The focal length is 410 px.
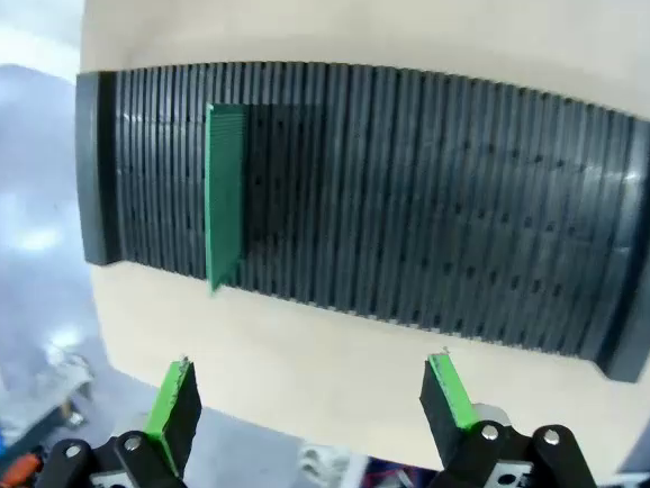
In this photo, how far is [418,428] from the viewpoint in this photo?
33.1 centimetres

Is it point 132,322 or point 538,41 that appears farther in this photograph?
point 132,322

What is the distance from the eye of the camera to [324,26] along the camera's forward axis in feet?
0.880

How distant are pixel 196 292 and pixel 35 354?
8.343 feet

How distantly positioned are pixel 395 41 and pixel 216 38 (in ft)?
0.470

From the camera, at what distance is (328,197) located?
0.926 ft

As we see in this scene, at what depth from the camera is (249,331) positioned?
35.5 cm

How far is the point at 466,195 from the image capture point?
0.826ft

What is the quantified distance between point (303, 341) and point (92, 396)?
226.0 cm

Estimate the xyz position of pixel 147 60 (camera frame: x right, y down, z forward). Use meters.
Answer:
(-0.158, -0.166, 0.317)

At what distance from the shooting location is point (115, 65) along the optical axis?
0.328m

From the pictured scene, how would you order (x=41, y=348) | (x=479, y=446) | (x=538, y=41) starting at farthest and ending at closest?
(x=41, y=348) → (x=538, y=41) → (x=479, y=446)

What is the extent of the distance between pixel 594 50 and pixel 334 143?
7.89 inches

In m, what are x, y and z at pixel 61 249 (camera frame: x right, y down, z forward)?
(-1.284, 0.018, 1.699)

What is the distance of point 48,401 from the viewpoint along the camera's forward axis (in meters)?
1.668

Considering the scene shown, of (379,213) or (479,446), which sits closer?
(479,446)

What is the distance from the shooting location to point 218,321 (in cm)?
36.5

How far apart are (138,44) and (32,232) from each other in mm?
1981

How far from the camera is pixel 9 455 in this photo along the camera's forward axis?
4.445ft

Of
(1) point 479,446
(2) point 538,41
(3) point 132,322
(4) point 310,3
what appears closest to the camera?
(1) point 479,446

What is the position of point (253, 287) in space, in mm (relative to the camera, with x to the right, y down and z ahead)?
(-57, 35, 323)

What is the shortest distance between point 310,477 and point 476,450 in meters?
1.749

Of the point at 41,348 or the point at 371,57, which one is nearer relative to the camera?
the point at 371,57
